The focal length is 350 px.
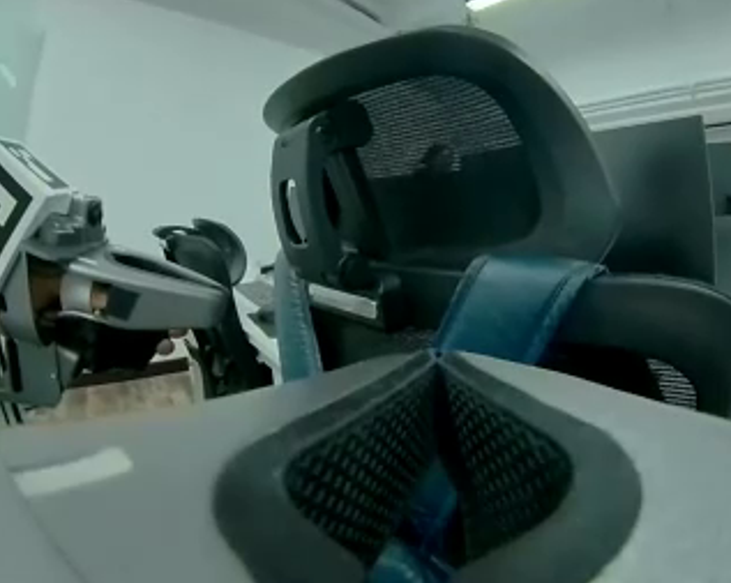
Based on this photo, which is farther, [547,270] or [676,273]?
[676,273]

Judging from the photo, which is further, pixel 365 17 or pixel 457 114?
pixel 365 17

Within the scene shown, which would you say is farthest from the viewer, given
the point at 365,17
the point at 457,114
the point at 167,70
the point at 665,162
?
the point at 365,17

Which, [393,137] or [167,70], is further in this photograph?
[167,70]

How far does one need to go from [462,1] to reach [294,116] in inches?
142.49

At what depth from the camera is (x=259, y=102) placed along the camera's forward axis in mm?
2349

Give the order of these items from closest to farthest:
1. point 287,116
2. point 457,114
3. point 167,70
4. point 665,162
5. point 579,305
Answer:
point 579,305 < point 457,114 < point 287,116 < point 665,162 < point 167,70

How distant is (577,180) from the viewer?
0.17 metres

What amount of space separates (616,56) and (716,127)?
1.14 meters

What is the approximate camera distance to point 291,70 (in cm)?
244.4

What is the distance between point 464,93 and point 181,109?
2510mm

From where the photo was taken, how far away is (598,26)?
2.13 metres

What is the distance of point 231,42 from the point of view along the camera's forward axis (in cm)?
211.3

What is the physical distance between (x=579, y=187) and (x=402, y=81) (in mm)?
131

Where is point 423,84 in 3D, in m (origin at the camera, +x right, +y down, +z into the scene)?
(0.032, -0.125, 0.184)

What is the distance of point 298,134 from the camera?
0.22 m

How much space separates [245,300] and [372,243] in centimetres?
104.8

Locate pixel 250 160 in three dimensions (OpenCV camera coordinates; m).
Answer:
(-0.866, -0.905, 2.409)

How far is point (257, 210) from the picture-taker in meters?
2.52

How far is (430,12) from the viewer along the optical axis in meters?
2.81

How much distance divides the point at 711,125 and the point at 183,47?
4.30 metres

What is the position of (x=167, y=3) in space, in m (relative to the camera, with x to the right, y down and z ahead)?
(-1.484, -1.806, 1.761)

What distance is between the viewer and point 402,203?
0.25 meters
